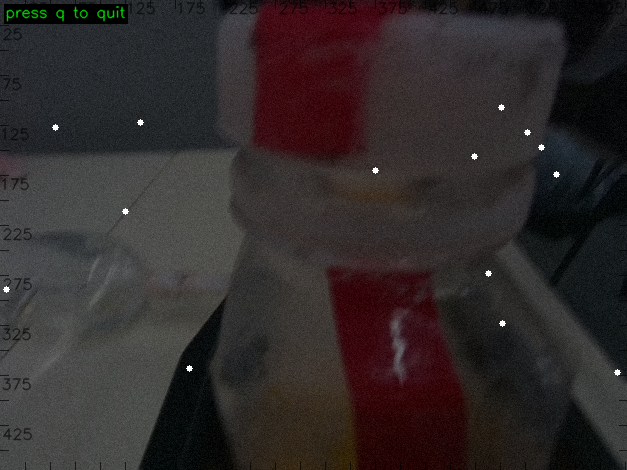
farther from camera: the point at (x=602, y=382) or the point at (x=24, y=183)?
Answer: the point at (x=24, y=183)
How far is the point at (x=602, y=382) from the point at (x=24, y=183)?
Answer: about 24.5 inches
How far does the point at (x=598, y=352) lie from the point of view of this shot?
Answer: about 9.5 inches
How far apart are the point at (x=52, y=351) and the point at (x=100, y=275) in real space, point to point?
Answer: about 2.5 inches
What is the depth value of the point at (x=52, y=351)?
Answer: about 9.6 inches
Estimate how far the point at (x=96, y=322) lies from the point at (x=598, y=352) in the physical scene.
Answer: about 12.6 inches
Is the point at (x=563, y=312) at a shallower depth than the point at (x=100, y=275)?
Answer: no
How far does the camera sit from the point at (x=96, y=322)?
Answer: about 9.5 inches
